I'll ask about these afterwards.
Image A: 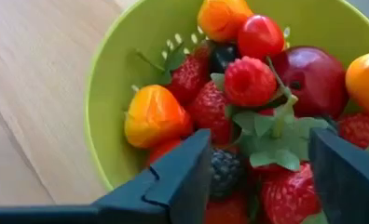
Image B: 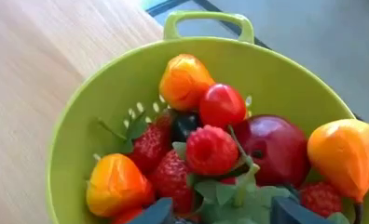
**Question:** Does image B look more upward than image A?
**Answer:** yes

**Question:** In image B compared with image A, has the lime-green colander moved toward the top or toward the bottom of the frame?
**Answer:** toward the bottom

